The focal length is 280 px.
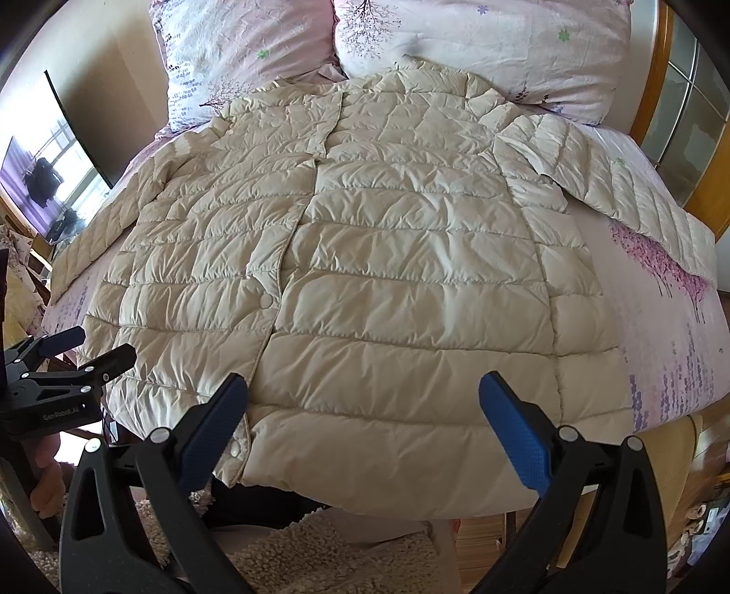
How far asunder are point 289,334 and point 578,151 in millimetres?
379

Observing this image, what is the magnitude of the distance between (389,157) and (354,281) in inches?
6.01

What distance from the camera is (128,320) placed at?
0.601 ft

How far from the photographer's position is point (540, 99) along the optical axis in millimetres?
347

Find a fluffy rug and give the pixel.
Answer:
(329, 548)

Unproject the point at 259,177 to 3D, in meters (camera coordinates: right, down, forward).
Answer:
(-0.106, -0.125, 0.257)

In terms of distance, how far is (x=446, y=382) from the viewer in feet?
0.42

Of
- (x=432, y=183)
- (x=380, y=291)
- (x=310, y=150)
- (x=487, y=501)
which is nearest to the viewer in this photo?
(x=487, y=501)

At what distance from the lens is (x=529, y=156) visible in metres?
0.23

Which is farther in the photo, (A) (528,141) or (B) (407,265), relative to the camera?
(A) (528,141)

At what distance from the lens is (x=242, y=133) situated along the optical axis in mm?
340

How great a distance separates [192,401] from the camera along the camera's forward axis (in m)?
0.14

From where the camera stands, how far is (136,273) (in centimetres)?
21.8

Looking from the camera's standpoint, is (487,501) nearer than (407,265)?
Yes

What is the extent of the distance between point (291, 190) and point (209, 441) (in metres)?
0.21

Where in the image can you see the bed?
(661, 320)

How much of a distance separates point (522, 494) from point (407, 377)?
88 mm

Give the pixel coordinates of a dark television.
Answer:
[77,151]

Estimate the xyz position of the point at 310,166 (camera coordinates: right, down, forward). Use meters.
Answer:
(-0.051, -0.130, 0.250)

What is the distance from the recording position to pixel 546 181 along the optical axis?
21.9 cm
